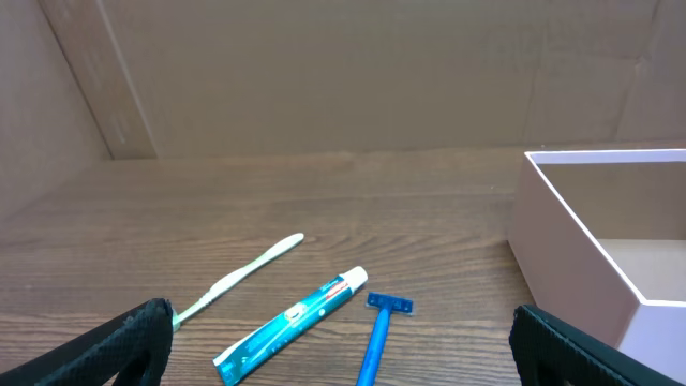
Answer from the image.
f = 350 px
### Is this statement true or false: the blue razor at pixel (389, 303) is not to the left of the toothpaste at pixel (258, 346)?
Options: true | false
true

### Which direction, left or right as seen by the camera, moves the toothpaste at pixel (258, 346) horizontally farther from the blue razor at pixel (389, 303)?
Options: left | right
left

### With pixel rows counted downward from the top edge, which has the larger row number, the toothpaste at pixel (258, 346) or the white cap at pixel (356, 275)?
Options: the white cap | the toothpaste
the toothpaste

